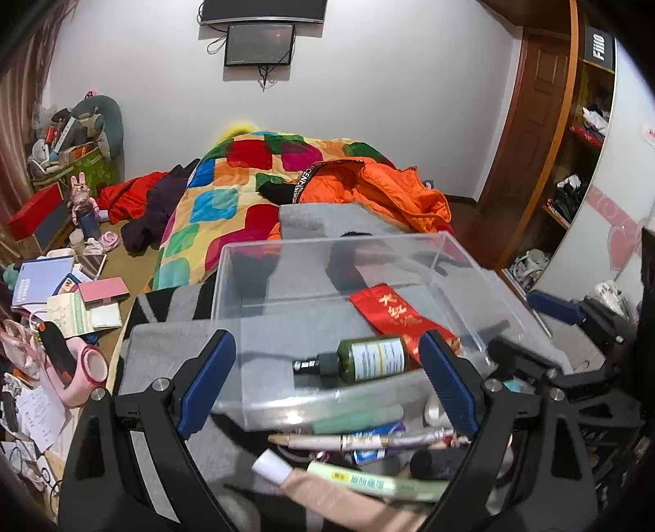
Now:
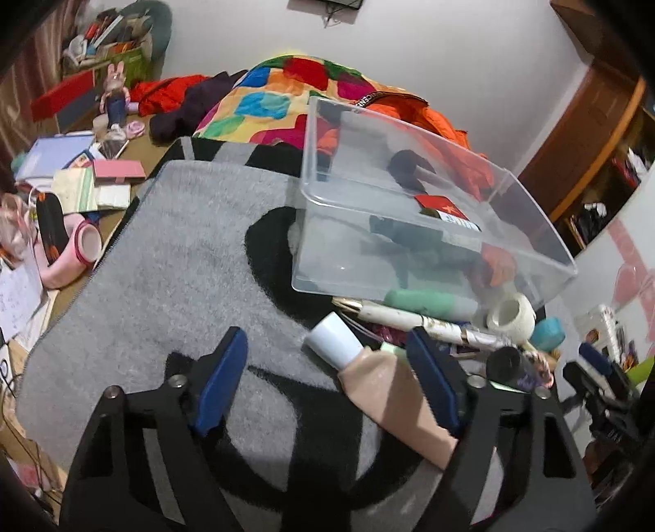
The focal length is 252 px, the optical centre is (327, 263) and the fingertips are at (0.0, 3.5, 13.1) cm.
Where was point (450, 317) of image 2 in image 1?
[375, 425]
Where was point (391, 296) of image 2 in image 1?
[313, 427]
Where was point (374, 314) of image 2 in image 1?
[299, 445]
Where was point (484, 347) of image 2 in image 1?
[409, 446]
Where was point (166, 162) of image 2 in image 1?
[133, 328]
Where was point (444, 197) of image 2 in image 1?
[384, 283]
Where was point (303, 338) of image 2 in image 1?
[252, 466]
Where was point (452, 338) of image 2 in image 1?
[374, 447]
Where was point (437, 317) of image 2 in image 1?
[361, 429]
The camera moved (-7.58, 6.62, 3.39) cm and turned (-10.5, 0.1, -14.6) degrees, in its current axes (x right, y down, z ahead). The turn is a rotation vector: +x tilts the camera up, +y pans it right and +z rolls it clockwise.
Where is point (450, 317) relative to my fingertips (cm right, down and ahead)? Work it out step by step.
Same point in image 1: (375, 425)
Lens distortion: too large to triangulate
Depth by eye ≈ 15.4 cm
Right of the camera ≈ 8.3 cm
Down from the camera ≈ 3.6 cm
From the fingertips = (right, down, depth) - fingertips = (8.3, 3.6, 15.4) - (0.0, 3.5, 13.1) = (8.3, 0.1, 2.3) cm
Between the fingers? no
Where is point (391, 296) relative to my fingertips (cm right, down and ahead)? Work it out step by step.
Same point in image 1: (313, 427)
Lens distortion: too large to triangulate
Depth by eye ≈ 14.5 cm
Right of the camera = (x - centre x) × depth / focal length = (391 - 327) × 14.5 / 252 = 3.7 cm
Down from the camera = (y - centre y) × depth / focal length = (296 - 263) × 14.5 / 252 = 1.9 cm
From the fingertips = (right, down, depth) - fingertips = (3.7, 1.9, 14.5) - (0.0, 3.5, 13.1) = (3.7, -1.6, 1.4) cm
Between the fingers? no
